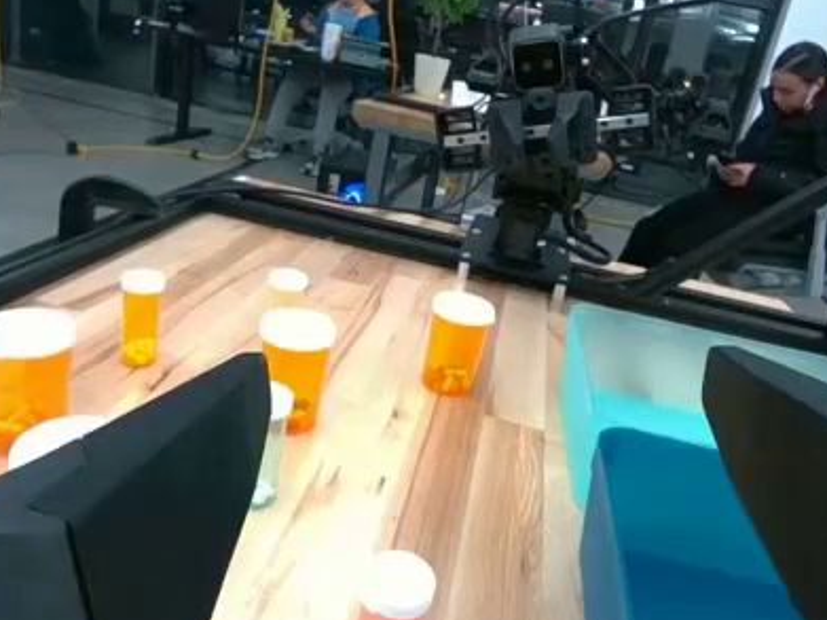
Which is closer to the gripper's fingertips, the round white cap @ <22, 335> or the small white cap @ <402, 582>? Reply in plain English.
Measured against the round white cap @ <22, 335> and the small white cap @ <402, 582>, the gripper tips sit closer to the small white cap.

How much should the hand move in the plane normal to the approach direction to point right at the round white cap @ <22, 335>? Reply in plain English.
The in-plane displacement from the gripper axis to the round white cap @ <22, 335> amounts to 20.9 cm left and 9.5 cm down.

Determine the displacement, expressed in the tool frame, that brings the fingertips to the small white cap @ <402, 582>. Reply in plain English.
The TCP reaches the small white cap @ <402, 582> after a tool-frame translation of 1.7 cm left, 13.4 cm down and 9.1 cm forward.

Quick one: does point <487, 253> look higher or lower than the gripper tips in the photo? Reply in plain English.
Point <487, 253> is higher in the photo.

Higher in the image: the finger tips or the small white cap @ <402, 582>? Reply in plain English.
The finger tips are higher in the image.

